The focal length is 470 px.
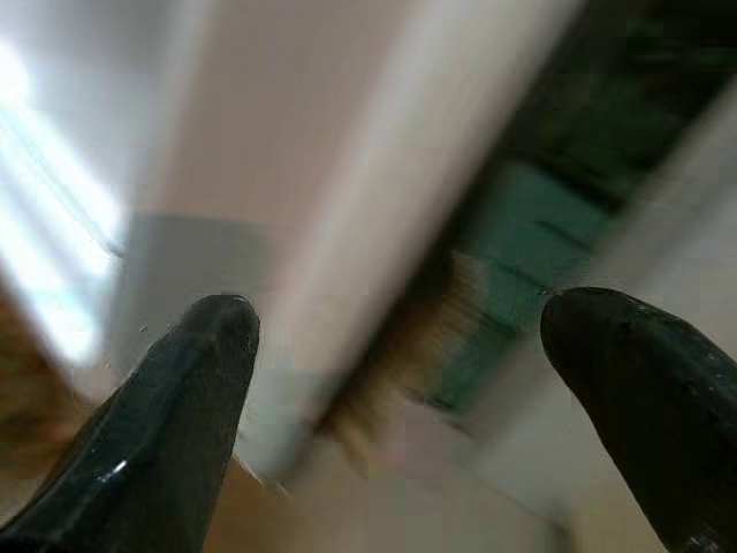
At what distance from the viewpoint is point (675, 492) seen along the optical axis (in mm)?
68

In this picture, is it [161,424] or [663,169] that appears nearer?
[161,424]

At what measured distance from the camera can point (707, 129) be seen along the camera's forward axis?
917 millimetres

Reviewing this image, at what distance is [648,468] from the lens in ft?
0.241

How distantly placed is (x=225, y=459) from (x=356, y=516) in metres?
0.944

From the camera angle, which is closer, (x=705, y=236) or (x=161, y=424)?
(x=161, y=424)

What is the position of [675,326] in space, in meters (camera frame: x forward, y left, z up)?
(0.073, -0.048, -0.009)

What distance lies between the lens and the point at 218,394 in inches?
3.02

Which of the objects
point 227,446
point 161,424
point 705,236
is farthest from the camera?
point 705,236

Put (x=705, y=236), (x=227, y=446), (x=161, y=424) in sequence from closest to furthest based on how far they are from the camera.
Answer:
(x=161, y=424) < (x=227, y=446) < (x=705, y=236)

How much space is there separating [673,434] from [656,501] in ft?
0.044

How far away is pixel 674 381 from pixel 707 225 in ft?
3.296

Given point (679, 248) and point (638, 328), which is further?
point (679, 248)

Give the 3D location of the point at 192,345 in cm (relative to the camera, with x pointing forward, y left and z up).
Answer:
(7.1, 2.7, -1.1)

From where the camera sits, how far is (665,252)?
0.890 metres

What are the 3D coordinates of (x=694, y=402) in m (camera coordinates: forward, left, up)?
(0.063, -0.044, -0.018)

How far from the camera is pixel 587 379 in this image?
88 millimetres

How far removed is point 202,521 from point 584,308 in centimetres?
7.5

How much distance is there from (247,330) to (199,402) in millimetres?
23

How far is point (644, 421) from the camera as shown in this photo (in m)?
0.073

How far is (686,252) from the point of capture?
2.903ft

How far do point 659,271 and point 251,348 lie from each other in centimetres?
99.7

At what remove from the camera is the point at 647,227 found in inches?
36.61
